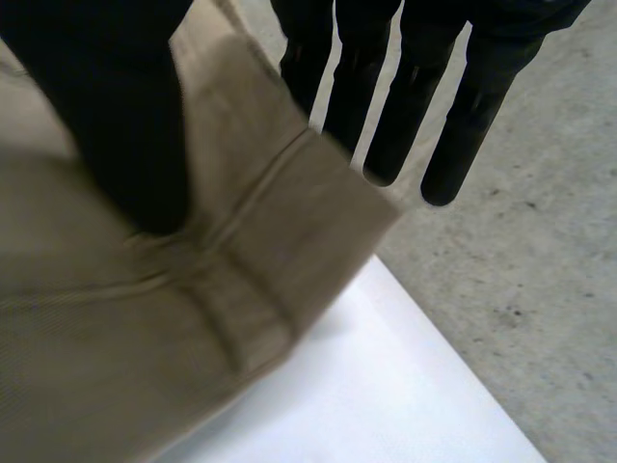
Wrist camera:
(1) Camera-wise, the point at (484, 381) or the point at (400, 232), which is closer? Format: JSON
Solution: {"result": "point at (484, 381)"}
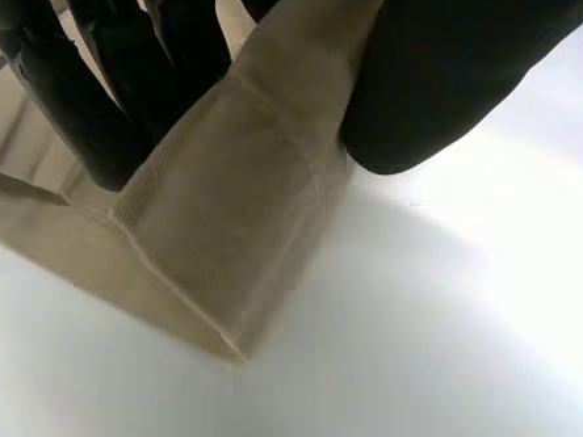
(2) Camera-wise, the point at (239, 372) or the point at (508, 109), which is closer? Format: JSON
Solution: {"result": "point at (239, 372)"}
